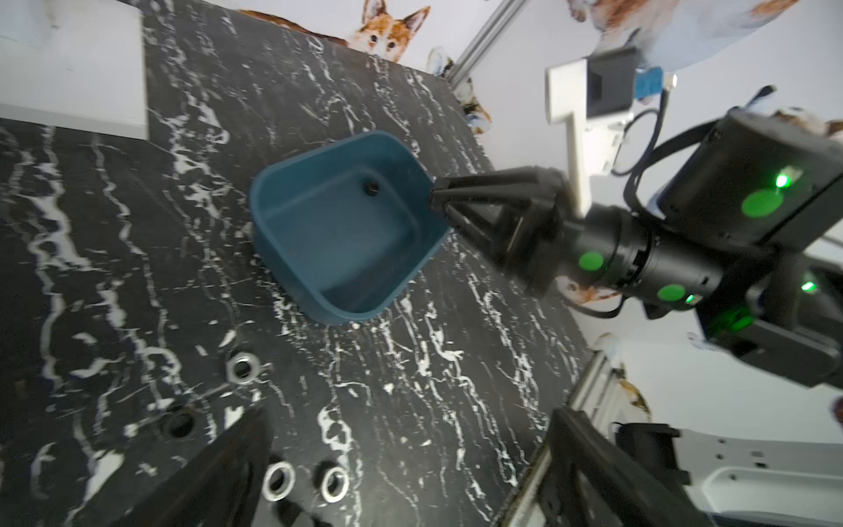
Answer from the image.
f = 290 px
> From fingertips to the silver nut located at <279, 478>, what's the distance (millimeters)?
The fingertips are 212 millimeters from the silver nut located at <279, 478>.
